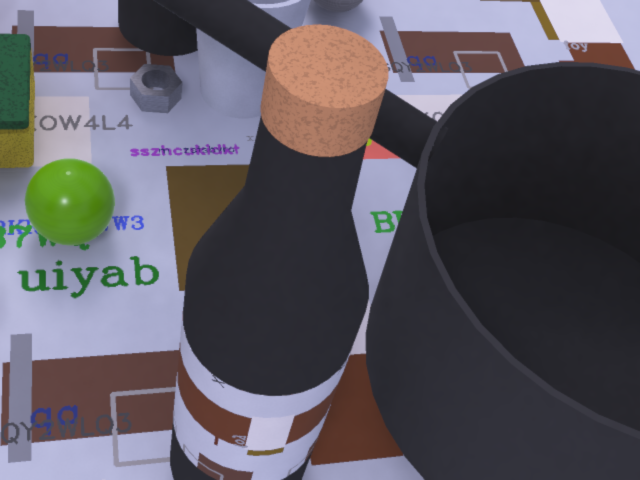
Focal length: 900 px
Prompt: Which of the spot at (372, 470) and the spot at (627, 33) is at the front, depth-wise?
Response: the spot at (372, 470)

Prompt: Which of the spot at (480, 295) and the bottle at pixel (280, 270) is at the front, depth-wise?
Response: the bottle at pixel (280, 270)

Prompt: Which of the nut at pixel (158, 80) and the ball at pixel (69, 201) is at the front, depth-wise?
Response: the ball

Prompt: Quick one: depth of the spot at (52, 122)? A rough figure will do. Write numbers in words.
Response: fifty centimetres

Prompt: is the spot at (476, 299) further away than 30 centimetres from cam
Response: yes

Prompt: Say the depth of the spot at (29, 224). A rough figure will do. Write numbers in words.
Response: forty-six centimetres

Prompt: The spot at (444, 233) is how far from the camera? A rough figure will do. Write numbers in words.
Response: fifty centimetres

